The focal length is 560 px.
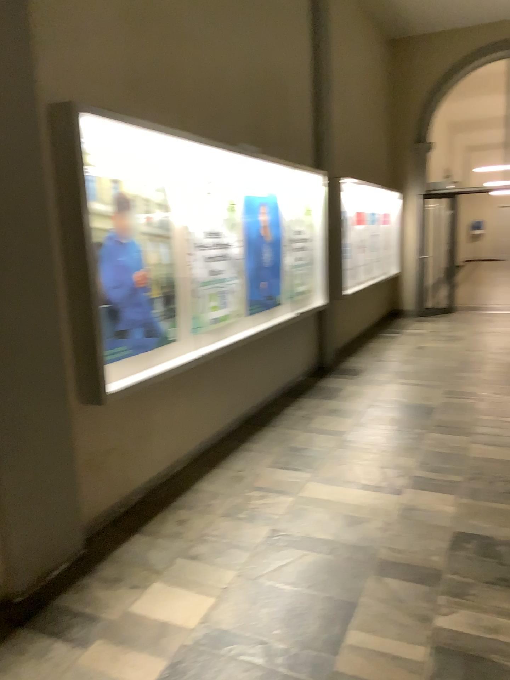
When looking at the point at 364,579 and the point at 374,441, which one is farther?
the point at 374,441

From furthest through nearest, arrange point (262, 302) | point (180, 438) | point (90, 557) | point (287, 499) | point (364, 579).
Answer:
point (262, 302), point (180, 438), point (287, 499), point (90, 557), point (364, 579)

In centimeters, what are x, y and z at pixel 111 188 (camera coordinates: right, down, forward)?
(-75, -76, 299)

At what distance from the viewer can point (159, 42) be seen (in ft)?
11.2

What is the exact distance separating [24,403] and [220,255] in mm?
2048

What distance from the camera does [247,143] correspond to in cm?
450

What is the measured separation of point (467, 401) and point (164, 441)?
9.13ft

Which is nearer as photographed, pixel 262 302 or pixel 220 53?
pixel 220 53

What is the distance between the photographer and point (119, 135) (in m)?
2.98

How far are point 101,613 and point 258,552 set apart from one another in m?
0.79

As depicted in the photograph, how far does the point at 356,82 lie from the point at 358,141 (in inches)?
13.6

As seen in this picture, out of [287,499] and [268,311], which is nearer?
[287,499]

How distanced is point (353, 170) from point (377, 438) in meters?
2.45

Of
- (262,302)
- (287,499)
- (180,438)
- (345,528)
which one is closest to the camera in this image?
(345,528)

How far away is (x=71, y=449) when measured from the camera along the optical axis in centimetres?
270

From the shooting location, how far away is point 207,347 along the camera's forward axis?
399 cm

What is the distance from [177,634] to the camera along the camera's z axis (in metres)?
2.24

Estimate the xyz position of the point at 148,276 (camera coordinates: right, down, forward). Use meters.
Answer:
(-0.62, -0.33, 3.33)

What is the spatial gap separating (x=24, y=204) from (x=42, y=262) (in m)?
0.26

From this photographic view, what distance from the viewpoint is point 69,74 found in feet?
9.01

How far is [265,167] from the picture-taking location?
471cm

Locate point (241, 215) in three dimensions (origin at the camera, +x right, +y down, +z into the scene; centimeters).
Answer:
(-10, -92, 442)

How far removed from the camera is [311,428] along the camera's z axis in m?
4.59
